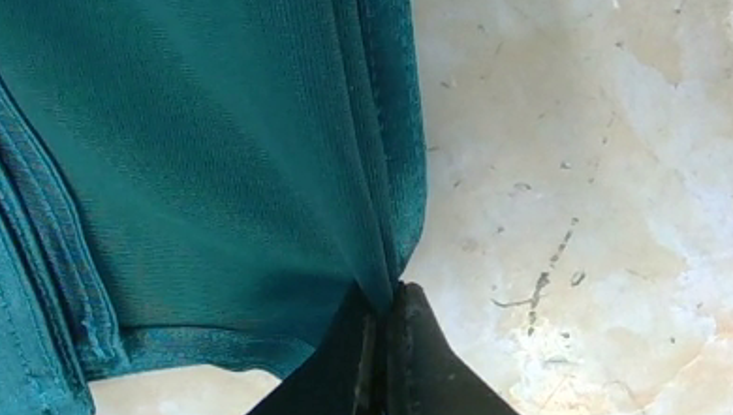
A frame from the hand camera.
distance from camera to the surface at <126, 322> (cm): 18.9
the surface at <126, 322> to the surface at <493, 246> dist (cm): 8.6
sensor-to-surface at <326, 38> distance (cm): 14.7
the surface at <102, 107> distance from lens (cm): 16.0
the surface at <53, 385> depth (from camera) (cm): 19.7
